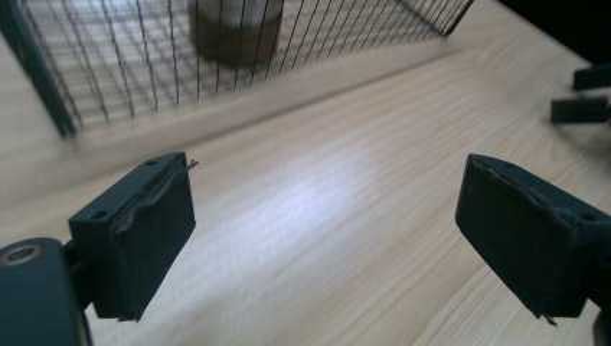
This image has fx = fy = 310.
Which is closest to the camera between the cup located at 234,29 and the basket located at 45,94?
the basket

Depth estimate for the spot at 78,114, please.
approx. 17.8 cm

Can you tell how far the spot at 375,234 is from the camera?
approx. 18.4 cm

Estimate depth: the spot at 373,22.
approx. 32.9 cm

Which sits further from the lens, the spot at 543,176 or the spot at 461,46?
the spot at 461,46

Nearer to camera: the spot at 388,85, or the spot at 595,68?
the spot at 388,85

